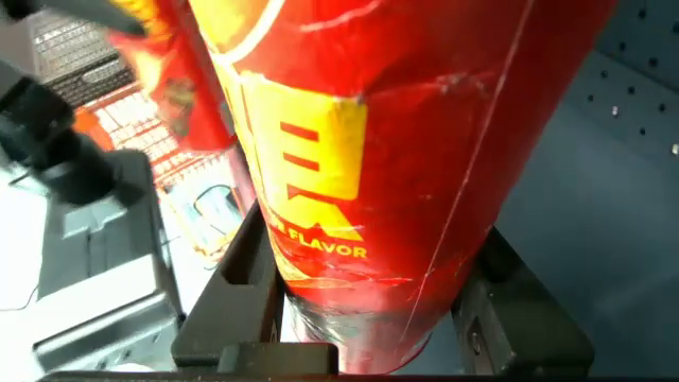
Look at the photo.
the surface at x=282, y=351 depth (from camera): 64 millimetres
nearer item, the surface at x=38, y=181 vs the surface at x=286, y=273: The surface at x=286, y=273
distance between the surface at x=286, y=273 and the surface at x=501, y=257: 56 millimetres
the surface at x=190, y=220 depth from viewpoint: 1381 millimetres
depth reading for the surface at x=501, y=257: 91 millimetres
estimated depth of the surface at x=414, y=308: 82 millimetres
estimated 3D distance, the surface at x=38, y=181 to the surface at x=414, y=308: 521 millimetres
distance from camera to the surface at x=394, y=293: 74 millimetres
